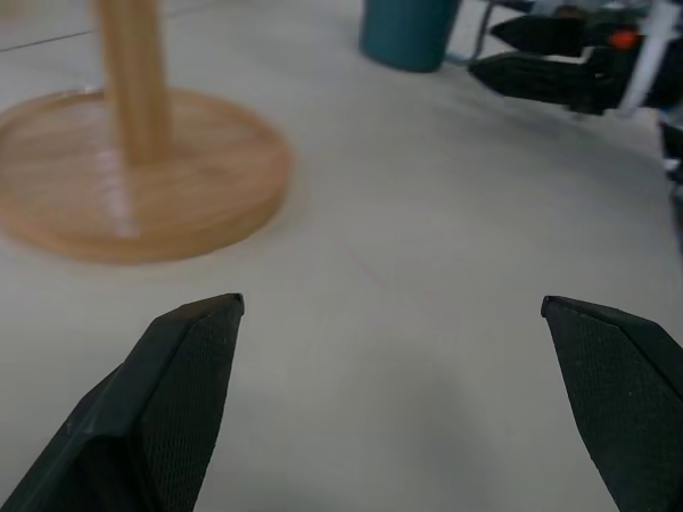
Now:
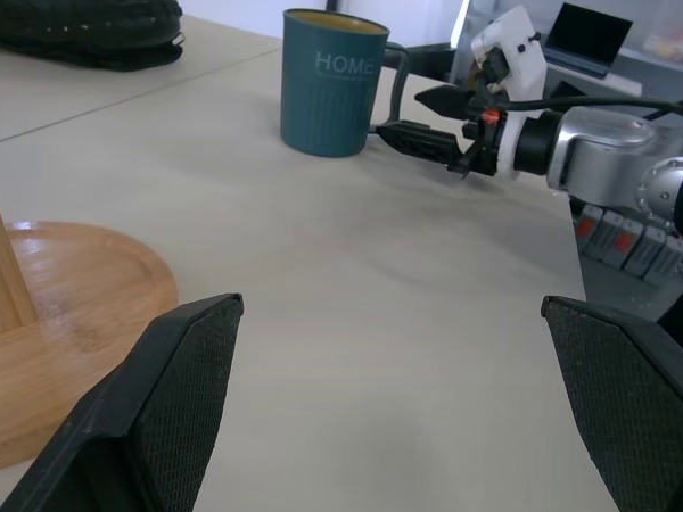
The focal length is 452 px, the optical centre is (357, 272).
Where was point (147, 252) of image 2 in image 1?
[258, 120]
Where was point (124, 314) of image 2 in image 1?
[241, 165]
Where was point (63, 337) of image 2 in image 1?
[191, 175]
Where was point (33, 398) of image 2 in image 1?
[171, 215]
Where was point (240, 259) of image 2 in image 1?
[339, 142]
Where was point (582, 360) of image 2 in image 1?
on the gripper
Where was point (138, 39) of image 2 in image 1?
out of view
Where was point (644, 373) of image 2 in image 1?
on the gripper
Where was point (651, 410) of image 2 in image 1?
on the gripper
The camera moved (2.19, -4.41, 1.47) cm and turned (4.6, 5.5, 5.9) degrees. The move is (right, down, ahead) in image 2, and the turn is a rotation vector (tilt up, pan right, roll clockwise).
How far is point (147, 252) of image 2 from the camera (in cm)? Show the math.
Match in image 1: (258, 120)
Lens distortion: small
Corrected for the turn = (258, 120) rotated by (-4.6, -5.5, -5.9) degrees = (201, 169)
Disparity in y = 169 - 252 = -83 px
Pixels from centre = 169 - 272 = -103 px
Depth = (focal length * move down - pixels from centre * move ahead) / disparity = (452 * (-4.41) - (-103) * 1.47) / (-83) = (-1993.32 - (-151.41)) / (-83) = -1841.91 / (-83) = 22.2 cm
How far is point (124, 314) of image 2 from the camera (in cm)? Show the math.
Match in image 1: (241, 165)
Lens distortion: small
Corrected for the turn = (241, 165) rotated by (-4.6, -5.5, -5.9) degrees = (187, 215)
Disparity in y = 215 - 314 = -99 px
Pixels from centre = 215 - 272 = -57 px
Depth = (focal length * move down - pixels from centre * move ahead) / disparity = (452 * (-4.41) - (-57) * 1.47) / (-99) = (-1993.32 - (-83.79)) / (-99) = -1909.53 / (-99) = 19.3 cm
